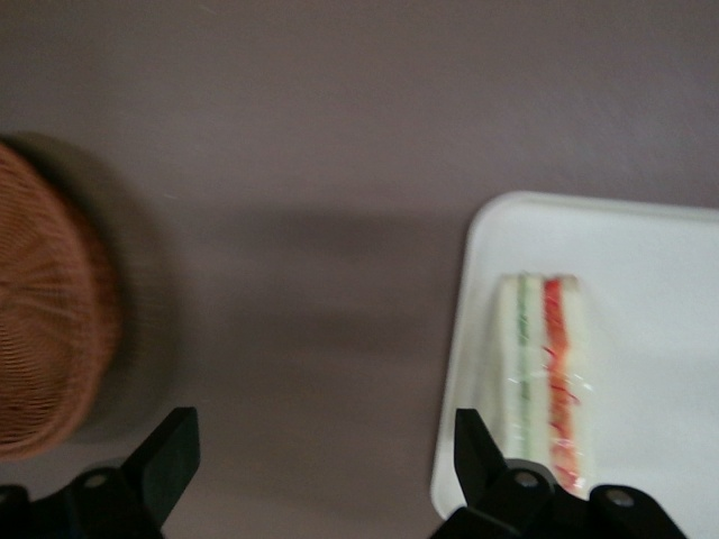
Is a sandwich visible? Yes or no?
=> yes
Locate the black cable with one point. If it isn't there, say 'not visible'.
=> not visible
